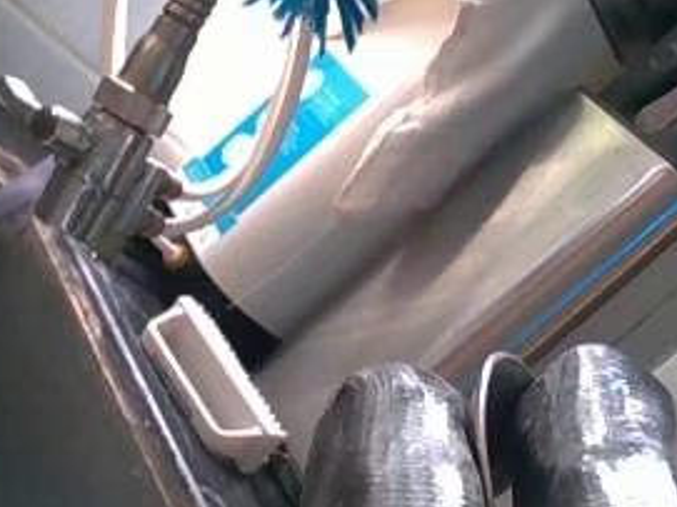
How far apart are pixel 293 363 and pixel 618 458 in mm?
413

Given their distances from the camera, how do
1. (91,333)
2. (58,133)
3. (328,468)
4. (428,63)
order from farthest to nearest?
(428,63)
(91,333)
(58,133)
(328,468)

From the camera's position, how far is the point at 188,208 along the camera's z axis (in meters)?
0.39

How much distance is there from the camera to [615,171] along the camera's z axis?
1.459 ft

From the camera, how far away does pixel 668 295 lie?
45.5 centimetres

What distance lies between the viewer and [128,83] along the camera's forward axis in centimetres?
32.5

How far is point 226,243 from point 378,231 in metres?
0.07

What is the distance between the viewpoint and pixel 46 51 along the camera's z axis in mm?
505

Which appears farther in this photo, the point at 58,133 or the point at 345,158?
the point at 345,158

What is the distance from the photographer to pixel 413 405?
81mm

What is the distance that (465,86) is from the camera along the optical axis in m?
0.47

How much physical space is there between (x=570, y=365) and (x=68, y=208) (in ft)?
0.86

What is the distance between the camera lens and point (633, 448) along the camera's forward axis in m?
0.07

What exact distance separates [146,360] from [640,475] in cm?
37.3

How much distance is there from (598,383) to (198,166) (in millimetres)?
464

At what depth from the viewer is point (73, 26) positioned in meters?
0.51

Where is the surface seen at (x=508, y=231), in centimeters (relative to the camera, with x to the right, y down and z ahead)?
(7.9, -1.0, 45.6)

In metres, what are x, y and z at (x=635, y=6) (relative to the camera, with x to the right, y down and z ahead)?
(0.142, -0.118, 0.473)

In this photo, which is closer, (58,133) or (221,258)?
(58,133)

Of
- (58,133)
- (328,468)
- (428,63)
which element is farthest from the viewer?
(428,63)

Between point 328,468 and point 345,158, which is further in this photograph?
point 345,158

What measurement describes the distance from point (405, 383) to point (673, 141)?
0.39 metres

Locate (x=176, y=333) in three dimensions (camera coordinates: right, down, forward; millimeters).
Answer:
(-71, 36, 443)
